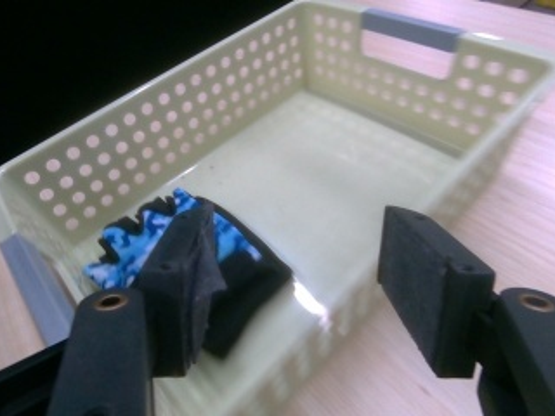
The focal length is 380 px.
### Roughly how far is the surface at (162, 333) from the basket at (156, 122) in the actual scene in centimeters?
About 23.9 centimeters.

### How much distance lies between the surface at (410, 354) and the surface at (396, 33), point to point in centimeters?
About 22.4 centimeters.

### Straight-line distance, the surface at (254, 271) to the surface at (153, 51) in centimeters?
About 82.2 centimeters.

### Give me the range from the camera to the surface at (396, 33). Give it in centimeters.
About 28.3 centimeters.

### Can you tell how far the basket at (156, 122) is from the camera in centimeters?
About 28.4 centimeters.

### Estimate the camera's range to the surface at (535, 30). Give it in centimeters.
About 39.5 centimeters.

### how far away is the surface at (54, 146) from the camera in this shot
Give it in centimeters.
About 24.0 centimeters.

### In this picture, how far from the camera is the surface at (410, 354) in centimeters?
About 20.5 centimeters.

